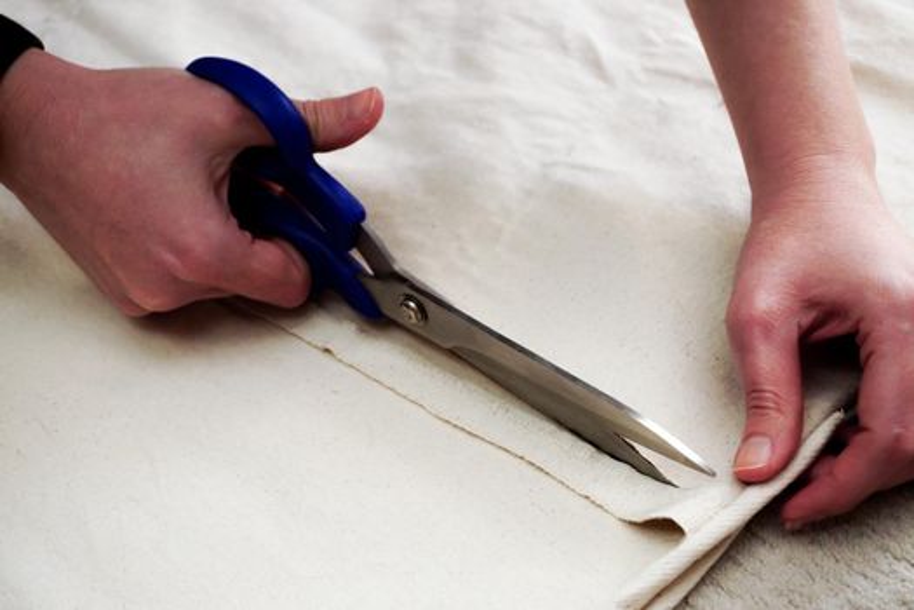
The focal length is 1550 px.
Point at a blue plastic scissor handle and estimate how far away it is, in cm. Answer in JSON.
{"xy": [298, 180], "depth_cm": 57.6}
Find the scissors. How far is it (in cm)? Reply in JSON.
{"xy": [390, 288], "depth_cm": 57.2}
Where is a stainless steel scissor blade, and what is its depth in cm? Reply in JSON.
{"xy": [521, 368], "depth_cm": 54.4}
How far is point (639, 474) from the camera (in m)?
0.540
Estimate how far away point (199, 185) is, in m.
0.574
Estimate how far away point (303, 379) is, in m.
0.583
